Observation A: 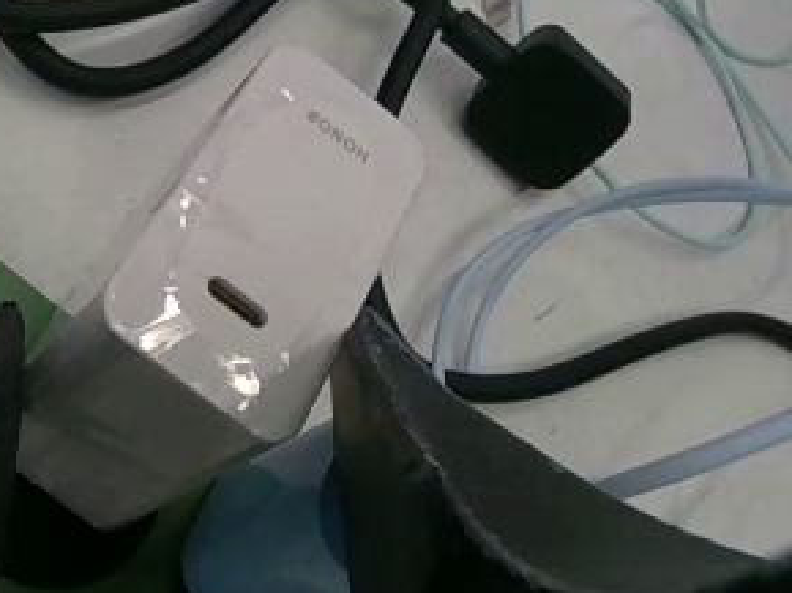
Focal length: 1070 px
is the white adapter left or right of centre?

left

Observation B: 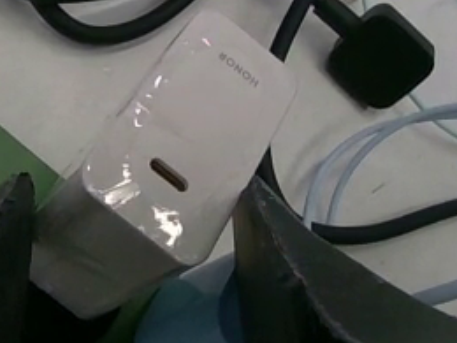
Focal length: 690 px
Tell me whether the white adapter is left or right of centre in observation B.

left

